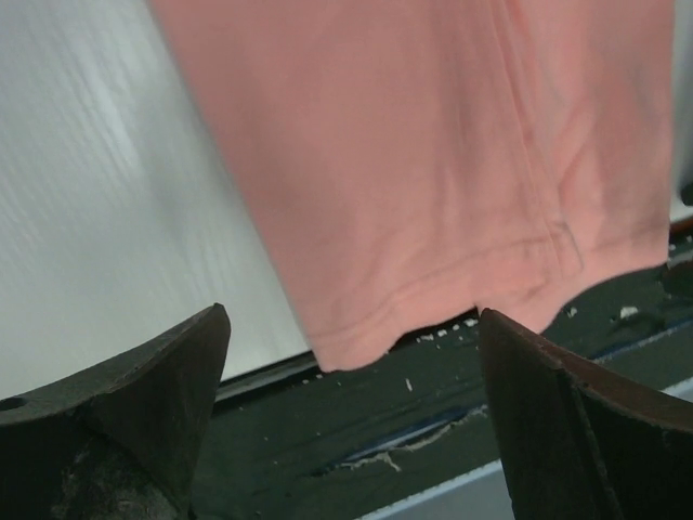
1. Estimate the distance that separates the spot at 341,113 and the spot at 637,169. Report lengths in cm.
16.0
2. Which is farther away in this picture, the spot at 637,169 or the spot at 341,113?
spot at 637,169
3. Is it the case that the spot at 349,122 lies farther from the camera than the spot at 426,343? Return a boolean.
False
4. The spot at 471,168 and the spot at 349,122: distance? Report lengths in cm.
6.3
